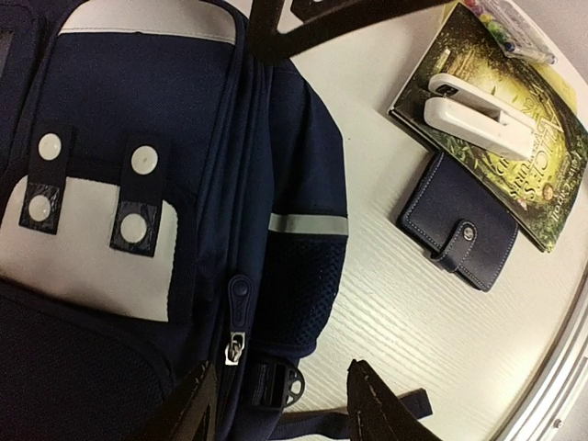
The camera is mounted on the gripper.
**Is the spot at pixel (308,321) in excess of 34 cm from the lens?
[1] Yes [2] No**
2

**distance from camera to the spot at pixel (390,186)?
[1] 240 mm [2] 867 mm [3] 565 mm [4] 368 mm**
1

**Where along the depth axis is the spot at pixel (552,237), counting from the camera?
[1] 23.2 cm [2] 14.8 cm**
1

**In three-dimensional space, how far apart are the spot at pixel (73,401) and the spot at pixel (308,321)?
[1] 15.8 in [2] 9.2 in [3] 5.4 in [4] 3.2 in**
3

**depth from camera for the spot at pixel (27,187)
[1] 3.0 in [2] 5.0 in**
2

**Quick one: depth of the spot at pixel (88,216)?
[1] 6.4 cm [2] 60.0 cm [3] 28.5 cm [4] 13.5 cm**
4

